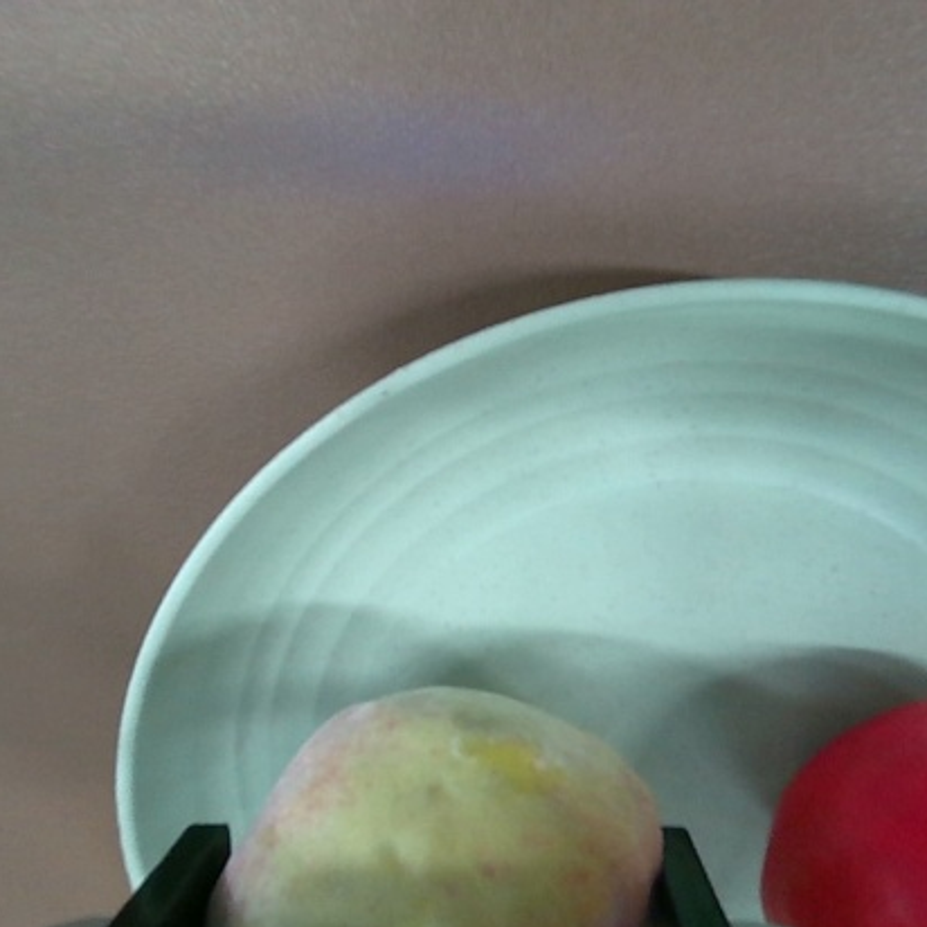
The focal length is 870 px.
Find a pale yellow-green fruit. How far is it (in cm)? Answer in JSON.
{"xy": [428, 910], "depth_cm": 10.8}
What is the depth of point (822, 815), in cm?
15.3
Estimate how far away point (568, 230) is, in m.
0.150
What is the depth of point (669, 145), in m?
0.144
